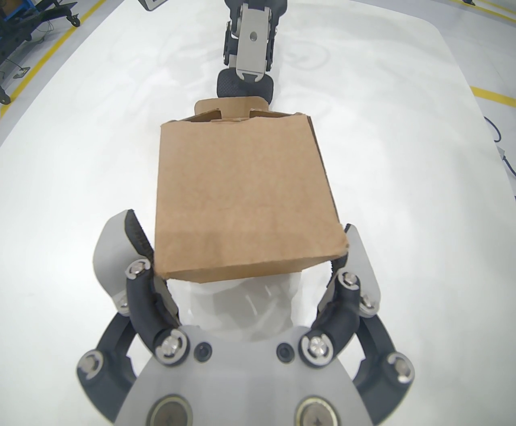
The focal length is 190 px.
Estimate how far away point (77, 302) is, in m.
0.143
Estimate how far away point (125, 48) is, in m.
0.261
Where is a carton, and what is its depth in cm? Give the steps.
Location: (242, 194)
Opposite edges: (156, 196), (327, 177)
Span in pixels = sqrt((327 - 156)**2 + (196 - 177)**2) = 172 px
Real span ~ 8.1 cm
Depth = focal length * real span / span in pixels = 190 * 8.1 / 172 = 8.9 cm
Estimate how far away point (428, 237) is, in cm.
16.5
